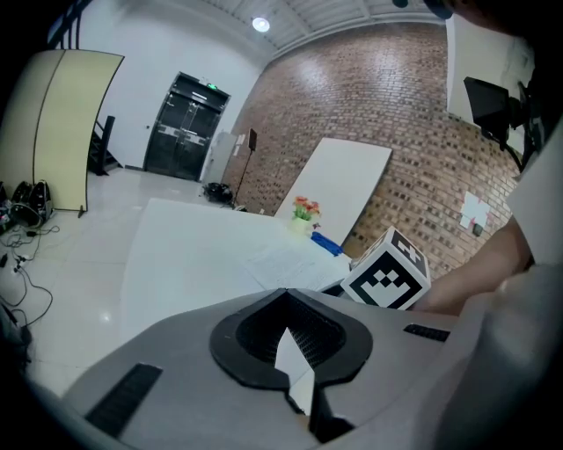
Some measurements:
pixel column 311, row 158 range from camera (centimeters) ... 158.1
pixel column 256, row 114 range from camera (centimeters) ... 296.4
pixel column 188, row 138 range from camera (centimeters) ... 336.2
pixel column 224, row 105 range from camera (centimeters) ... 346.5
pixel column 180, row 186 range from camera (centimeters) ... 305.5
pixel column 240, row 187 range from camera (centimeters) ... 298.1
